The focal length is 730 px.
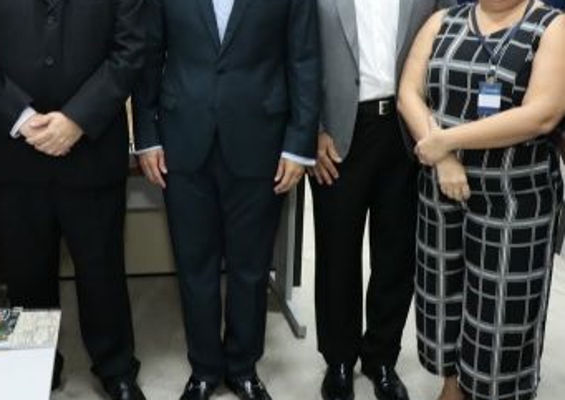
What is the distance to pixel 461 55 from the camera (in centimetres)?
193

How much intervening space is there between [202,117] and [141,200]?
118cm

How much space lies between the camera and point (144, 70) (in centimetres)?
210

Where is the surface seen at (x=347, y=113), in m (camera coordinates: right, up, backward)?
(0.18, 0.25, -2.15)

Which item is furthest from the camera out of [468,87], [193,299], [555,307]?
[555,307]

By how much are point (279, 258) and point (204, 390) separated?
0.96 m

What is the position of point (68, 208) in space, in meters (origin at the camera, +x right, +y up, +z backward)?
(-0.64, -0.02, -2.15)

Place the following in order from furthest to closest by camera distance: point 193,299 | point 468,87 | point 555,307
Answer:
point 555,307
point 193,299
point 468,87

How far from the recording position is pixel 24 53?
1.98 m

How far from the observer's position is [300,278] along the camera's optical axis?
343 centimetres

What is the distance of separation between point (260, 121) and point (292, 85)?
147mm

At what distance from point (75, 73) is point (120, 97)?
0.47 feet

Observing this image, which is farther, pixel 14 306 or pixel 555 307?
pixel 555 307

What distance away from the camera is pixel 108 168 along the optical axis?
213 centimetres

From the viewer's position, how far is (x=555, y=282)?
3.75 meters

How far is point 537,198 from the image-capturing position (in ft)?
6.40

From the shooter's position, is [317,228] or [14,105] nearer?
[14,105]

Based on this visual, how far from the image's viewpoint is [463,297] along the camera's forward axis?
6.99 ft

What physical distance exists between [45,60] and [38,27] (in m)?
0.09

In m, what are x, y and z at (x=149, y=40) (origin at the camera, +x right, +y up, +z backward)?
(-0.39, 0.47, -2.09)

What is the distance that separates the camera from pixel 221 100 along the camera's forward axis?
2078 mm

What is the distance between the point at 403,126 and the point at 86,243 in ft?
3.30
